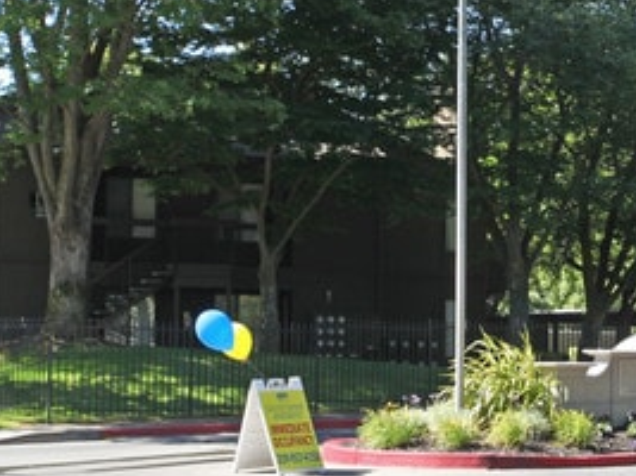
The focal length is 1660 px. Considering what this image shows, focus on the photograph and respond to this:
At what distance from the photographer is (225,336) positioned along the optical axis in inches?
824

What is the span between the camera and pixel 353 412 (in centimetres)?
3268

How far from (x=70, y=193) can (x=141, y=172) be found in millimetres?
11648

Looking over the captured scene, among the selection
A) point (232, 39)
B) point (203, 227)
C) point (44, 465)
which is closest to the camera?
point (44, 465)

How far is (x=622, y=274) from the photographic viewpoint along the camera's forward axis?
47619mm

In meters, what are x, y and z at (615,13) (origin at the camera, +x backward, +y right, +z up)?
(-40.41, 7.34, 5.57)

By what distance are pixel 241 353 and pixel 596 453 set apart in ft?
16.0

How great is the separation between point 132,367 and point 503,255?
16615 mm

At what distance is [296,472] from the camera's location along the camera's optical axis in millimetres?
21062

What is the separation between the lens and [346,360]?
118 ft

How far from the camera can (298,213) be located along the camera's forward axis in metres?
44.2

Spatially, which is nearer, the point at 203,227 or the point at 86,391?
the point at 86,391

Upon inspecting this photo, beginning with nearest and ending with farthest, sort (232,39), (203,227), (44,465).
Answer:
(44,465) < (232,39) < (203,227)

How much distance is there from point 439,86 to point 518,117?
221 cm

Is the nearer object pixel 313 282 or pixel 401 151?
pixel 401 151

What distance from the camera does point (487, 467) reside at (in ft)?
69.6

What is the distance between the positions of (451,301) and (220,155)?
15310 mm

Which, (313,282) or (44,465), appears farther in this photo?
(313,282)

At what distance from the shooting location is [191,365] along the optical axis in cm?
3345

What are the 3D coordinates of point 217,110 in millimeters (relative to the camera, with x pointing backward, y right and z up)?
(-36292, -2152, 2763)

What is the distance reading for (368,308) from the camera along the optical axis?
5321cm

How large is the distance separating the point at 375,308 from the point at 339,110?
559 inches

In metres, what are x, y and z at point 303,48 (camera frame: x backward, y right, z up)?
(-40.36, -0.34, 4.59)
